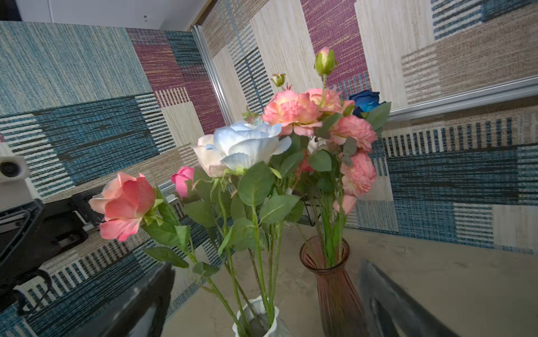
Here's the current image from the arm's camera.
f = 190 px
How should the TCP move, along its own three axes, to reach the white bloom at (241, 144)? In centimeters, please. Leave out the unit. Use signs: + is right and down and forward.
(-2.1, -2.3, 11.0)
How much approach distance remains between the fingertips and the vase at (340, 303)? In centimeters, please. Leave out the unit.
15.4
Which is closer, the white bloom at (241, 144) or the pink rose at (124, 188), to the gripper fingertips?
white bloom
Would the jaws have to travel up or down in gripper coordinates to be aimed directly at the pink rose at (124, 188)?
down
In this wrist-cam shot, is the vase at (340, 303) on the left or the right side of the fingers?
right
